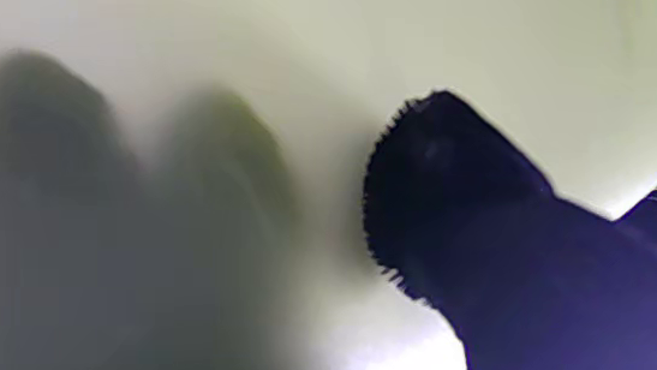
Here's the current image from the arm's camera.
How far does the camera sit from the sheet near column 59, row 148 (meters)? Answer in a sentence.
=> The sheet near column 59, row 148 is at a depth of 0.074 m.
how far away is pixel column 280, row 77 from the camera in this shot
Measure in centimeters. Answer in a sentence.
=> Pixel column 280, row 77 is at a depth of 9.5 cm.
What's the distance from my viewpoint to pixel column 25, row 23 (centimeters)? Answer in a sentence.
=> The camera is separated from pixel column 25, row 23 by 7.1 cm.
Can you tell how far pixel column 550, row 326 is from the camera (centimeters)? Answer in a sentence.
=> Looking through the camera, pixel column 550, row 326 is about 6.5 cm away.
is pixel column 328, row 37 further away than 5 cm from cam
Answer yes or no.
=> Yes.
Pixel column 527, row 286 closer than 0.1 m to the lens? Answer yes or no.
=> Yes.
